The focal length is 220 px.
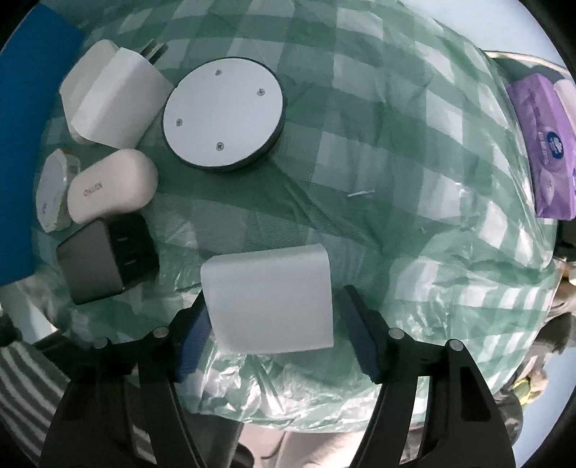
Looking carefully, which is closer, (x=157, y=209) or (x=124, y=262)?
(x=124, y=262)

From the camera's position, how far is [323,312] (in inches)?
3.76

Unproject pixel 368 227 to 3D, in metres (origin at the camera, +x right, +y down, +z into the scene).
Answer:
(0.049, -0.004, 0.117)

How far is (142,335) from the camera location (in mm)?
131

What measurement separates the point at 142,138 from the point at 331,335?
6.34 inches

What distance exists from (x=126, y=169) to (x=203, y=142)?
4.8cm

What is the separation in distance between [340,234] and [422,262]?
0.193 feet

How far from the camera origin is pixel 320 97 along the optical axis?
0.109 metres

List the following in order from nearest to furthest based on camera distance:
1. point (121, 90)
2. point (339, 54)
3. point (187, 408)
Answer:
point (121, 90) < point (339, 54) < point (187, 408)

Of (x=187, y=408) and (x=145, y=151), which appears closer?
(x=145, y=151)

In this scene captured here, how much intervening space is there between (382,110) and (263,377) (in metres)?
0.189

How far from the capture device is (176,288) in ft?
0.410

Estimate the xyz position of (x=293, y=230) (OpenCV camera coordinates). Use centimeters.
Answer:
(0.8, -0.2, 11.9)

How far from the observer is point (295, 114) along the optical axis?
111 mm

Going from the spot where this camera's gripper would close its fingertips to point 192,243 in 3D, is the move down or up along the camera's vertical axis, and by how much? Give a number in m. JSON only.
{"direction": "up", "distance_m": 0.031}

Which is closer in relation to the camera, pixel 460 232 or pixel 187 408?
pixel 460 232

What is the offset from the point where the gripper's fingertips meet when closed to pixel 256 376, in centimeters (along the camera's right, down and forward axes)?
(-1.7, 6.1, 0.0)

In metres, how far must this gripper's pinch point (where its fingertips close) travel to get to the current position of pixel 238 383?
0.078

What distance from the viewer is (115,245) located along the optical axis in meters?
0.092

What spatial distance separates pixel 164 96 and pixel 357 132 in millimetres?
118

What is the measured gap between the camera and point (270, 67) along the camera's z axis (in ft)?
0.351

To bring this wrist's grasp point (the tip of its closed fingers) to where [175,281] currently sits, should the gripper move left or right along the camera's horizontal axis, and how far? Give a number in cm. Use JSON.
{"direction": "left", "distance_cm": 6.6}

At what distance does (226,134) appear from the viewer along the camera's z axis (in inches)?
3.39

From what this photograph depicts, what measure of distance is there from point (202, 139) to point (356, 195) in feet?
0.274

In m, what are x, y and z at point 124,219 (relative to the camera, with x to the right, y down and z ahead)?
(-0.087, -0.008, 0.102)

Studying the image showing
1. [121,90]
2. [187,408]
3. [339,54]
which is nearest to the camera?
[121,90]

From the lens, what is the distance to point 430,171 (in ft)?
0.363
